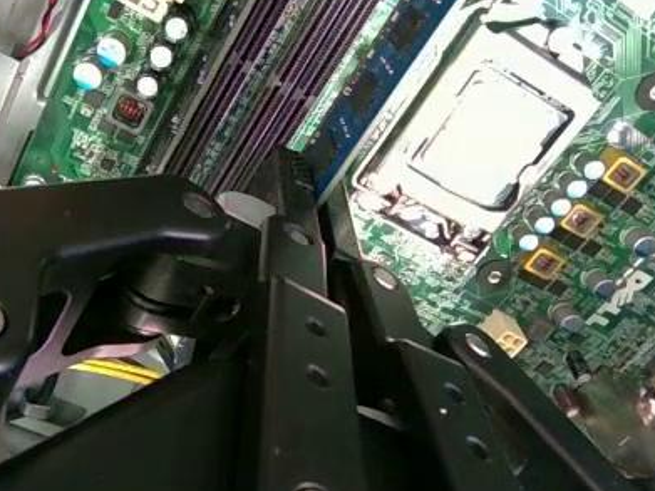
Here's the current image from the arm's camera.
Prompt: Find the distance between the spot at pixel (133,44) and the camera. [mm] Use a full sentence.
Response: The distance from the camera to the spot at pixel (133,44) is 176 millimetres.

Prompt: Find the distance between the spot at pixel (47,441) and the camera. [mm] Use a full sentence.
Response: The distance from the camera to the spot at pixel (47,441) is 67 millimetres.

Prompt: Find the distance between the spot at pixel (287,220) and the camera. [mm] Use a full sentence.
Response: The distance from the camera to the spot at pixel (287,220) is 133 millimetres.

Prompt: Find the distance between the spot at pixel (374,476) and the camera. [mm] Use a full sentence.
Response: The distance from the camera to the spot at pixel (374,476) is 86 millimetres.

Prompt: Find the distance between the spot at pixel (503,52) and the camera. [mm] Use a full sentence.
Response: The distance from the camera to the spot at pixel (503,52) is 191 millimetres.

Prompt: Find the distance between the spot at pixel (563,71) and the camera. [mm] Use a full sentence.
Response: The distance from the camera to the spot at pixel (563,71) is 196 millimetres.

Prompt: From where this photo was taken, how far away is the spot at pixel (352,155) (mm)? Use a full sentence.
Response: In camera coordinates, the spot at pixel (352,155) has a depth of 154 millimetres.

